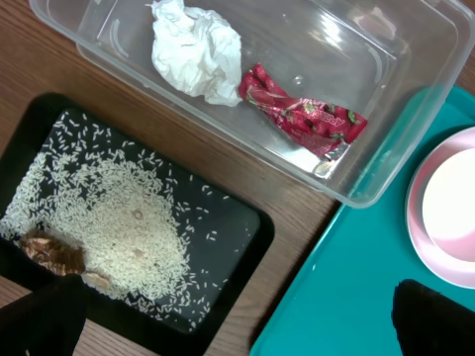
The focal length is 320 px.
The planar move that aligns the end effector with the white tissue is 0.042 metres to the left and 0.057 metres up.
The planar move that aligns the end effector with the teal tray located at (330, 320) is 0.104 metres to the right and 0.246 metres down.
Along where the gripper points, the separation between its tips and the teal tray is 0.196 metres.
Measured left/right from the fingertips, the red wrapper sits 0.076 metres to the right.
